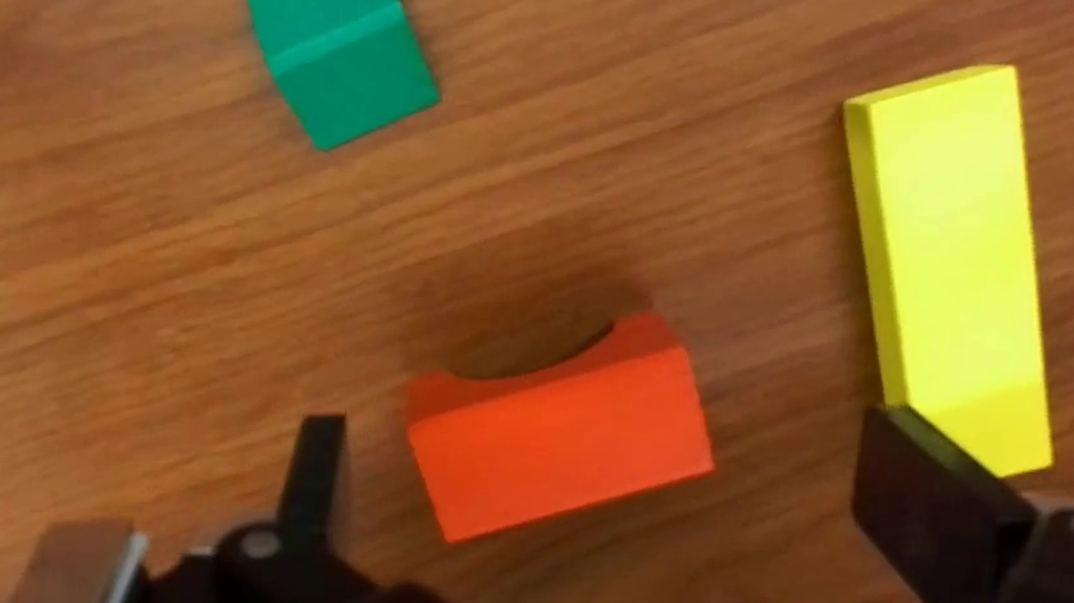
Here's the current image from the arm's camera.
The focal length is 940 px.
To pick up the orange block at pixel <569, 448>, how wide is it across, in m? No need to be exact.
Answer: 0.03
What does the orange block at pixel <569, 448> measure lengthwise, in m? No need to be exact.
Answer: 0.06
Report the depth value at the yellow bar at pixel <961, 261>. In m, please. No need to be exact.
Answer: 0.20
Tell me how far into the scene the green triangular block at pixel <346, 39> sits, measured from the camera. In m, please. No need to be exact.
Answer: 0.19
Distance, the green triangular block at pixel <346, 39> to the yellow bar at pixel <961, 261>, in m? No need to be exact.
Answer: 0.14
